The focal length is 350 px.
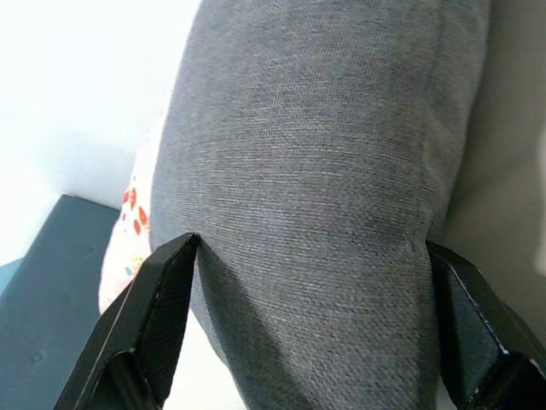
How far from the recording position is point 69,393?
6.0cm

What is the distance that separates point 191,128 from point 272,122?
48 millimetres

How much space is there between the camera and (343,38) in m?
0.093

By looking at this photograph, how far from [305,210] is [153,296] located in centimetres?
3.9

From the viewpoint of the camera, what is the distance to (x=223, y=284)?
0.098 metres

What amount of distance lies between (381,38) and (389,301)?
0.067 meters

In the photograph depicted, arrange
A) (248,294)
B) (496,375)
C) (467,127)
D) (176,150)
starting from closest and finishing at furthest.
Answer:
(496,375) < (248,294) < (467,127) < (176,150)

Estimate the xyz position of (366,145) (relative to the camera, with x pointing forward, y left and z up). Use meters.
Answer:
(0.082, -0.022, 0.013)

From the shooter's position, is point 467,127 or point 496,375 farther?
point 467,127

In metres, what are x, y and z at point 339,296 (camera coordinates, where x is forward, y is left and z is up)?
(0.074, -0.014, -0.020)

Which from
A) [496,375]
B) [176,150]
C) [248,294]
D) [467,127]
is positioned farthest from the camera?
[176,150]

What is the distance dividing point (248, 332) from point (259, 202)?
0.111ft

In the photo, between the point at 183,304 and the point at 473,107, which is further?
the point at 473,107

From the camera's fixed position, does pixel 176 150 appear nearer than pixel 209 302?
No

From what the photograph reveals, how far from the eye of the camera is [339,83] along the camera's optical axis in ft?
0.291

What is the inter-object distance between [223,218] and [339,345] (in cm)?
4.7

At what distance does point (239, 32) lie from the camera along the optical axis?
12.1 cm

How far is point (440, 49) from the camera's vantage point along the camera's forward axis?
0.096m

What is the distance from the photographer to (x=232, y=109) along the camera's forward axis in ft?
0.357

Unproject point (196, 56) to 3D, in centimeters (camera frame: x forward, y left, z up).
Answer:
(15.4, 3.5, 6.5)

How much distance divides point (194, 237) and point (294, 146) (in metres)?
0.044

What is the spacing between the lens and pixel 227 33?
0.423 ft

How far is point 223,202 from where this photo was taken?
101mm
